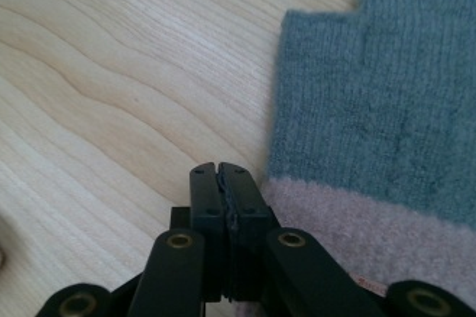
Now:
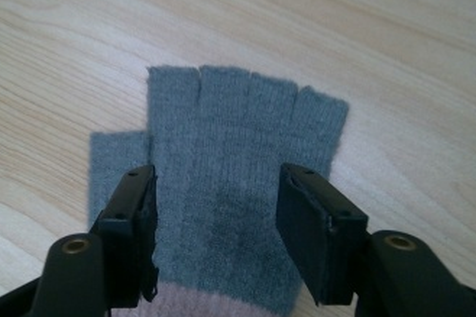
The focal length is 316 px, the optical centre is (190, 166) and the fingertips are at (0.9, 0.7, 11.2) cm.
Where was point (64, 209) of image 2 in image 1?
[230, 104]
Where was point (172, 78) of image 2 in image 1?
out of view
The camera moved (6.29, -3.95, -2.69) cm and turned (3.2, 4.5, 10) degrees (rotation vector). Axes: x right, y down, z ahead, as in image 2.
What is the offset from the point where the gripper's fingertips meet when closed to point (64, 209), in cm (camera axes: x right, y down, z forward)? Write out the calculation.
Match in image 1: (230, 104)
Lens distortion: small
Without the rotation = (230, 104) rotated by (-3.2, -4.5, -10) degrees = (195, 119)
Disparity in x = 195 - 64 = 131 px
Pixels from centre = 195 - 190 = 5 px
Depth = (focal length · move right - pixels from centre · move ahead) / disparity = (316 · 6.29 - 5 · (-2.69)) / 131 = (1987.64 - (-13.45)) / 131 = 2001.09 / 131 = 15.3 cm
Right of the camera = (x - centre x) · depth / focal length = (64 - 190) · 15.3 / 316 = -6.1 cm
Down from the camera = (y - centre y) · depth / focal length = (209 - 166) · 15.3 / 316 = 2.1 cm
From the fingertips = (right, down, depth) - fingertips = (-6.1, 2.1, 15.3) - (0.9, 0.7, 11.2) = (-7.0, 1.4, 4.1) cm
Between the fingers? no
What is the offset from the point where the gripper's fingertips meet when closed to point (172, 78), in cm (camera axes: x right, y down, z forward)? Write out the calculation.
Match in image 1: out of view, so can't triangulate
Depth ≈ 16.1 cm
Right of the camera = (x - centre x) · depth / focal length = (172 - 190) · 16.1 / 316 = -0.9 cm
Down from the camera = (y - centre y) · depth / focal length = (78 - 166) · 16.1 / 316 = -4.5 cm
From the fingertips = (right, down, depth) - fingertips = (-0.9, -4.5, 16.1) - (0.9, 0.7, 11.2) = (-1.8, -5.2, 4.9) cm
Between the fingers? no
